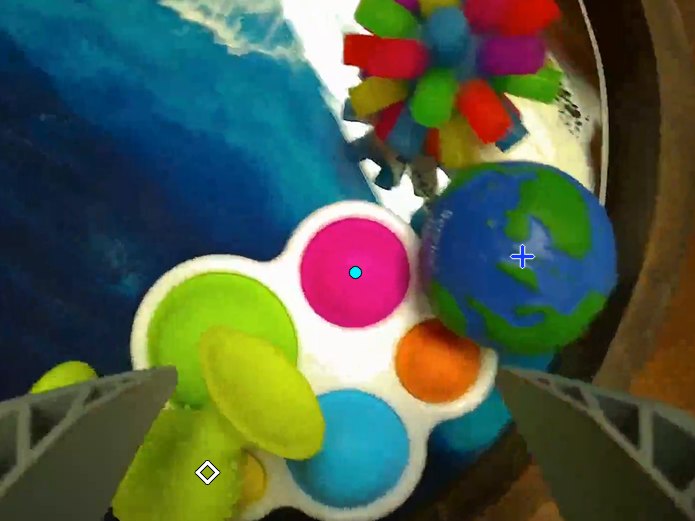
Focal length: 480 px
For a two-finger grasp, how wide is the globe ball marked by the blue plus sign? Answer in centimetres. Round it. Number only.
6
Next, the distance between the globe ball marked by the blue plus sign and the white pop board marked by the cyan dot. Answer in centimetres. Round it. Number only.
7
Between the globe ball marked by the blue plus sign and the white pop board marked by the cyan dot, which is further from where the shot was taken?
white pop board
